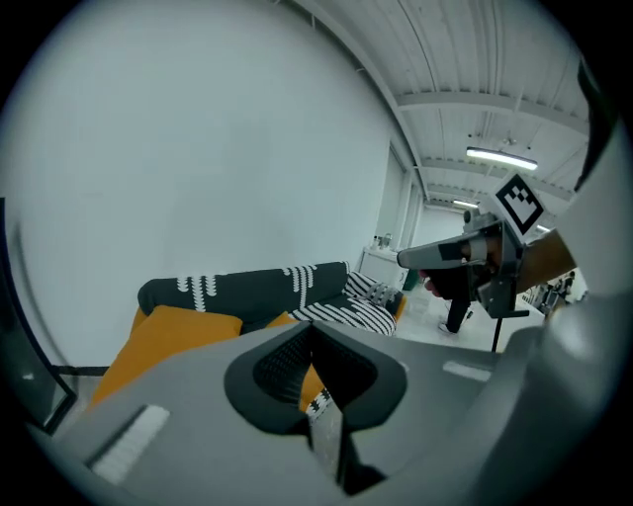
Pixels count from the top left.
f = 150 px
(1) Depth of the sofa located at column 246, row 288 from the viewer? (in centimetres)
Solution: 75.8 centimetres
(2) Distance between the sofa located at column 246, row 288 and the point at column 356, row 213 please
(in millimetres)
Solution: 1236 millimetres
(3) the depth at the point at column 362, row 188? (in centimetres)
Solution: 146.3 centimetres
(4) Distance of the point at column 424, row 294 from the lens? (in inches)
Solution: 108.7 inches
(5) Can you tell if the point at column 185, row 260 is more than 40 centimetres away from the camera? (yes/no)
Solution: yes
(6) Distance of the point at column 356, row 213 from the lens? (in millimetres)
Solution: 1489 millimetres
